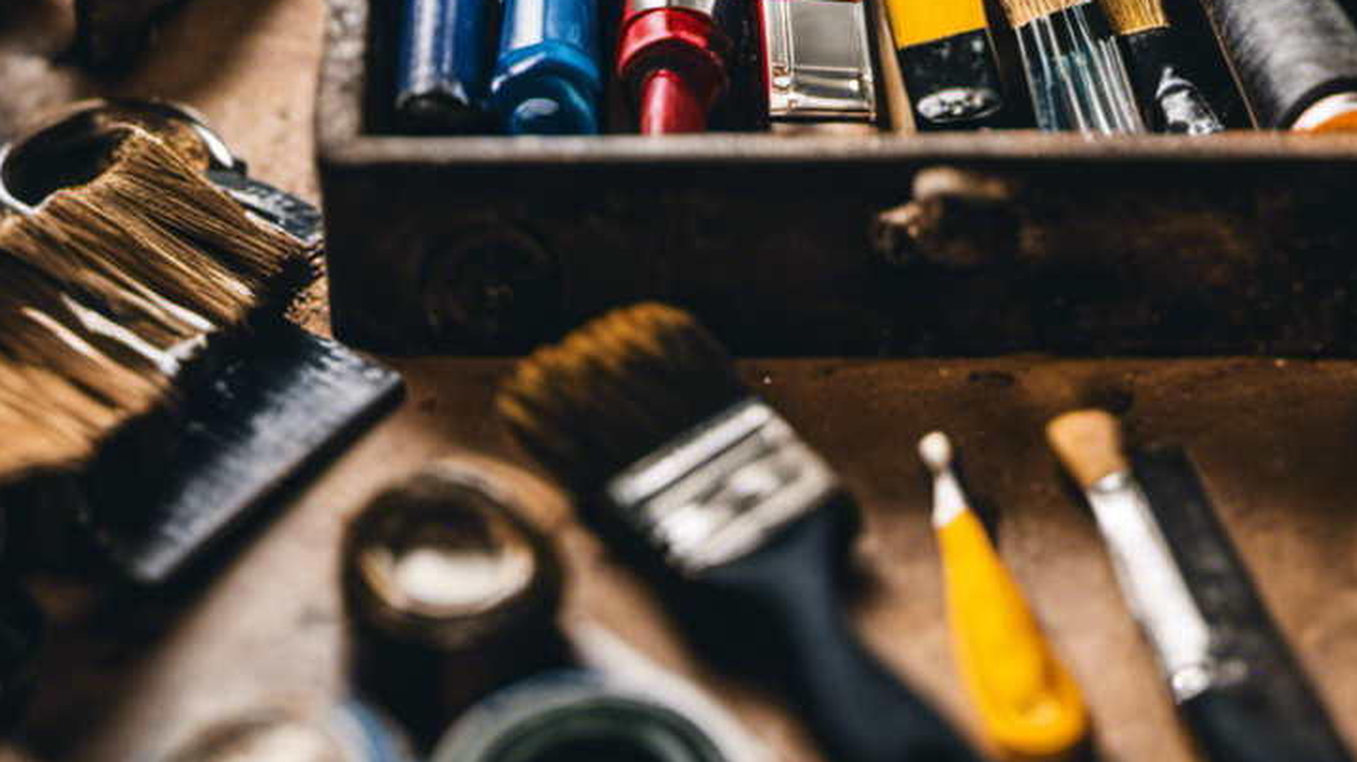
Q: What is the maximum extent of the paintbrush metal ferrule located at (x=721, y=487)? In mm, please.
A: 48 millimetres
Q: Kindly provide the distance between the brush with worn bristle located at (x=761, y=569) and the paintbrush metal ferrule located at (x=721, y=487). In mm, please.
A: 24 millimetres
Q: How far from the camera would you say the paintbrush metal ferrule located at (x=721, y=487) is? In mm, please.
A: 763 millimetres
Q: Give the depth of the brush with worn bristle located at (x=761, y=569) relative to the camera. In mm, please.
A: 747 millimetres
